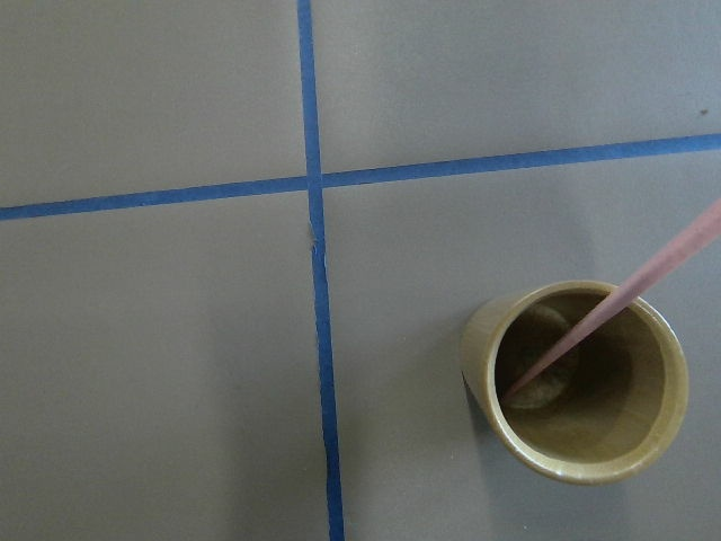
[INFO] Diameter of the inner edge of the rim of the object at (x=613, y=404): 2.9 inches
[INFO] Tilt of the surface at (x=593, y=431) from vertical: 0 deg
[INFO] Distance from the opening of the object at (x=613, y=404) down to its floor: 4.9 inches
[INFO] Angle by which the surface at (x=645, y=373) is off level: 88 deg
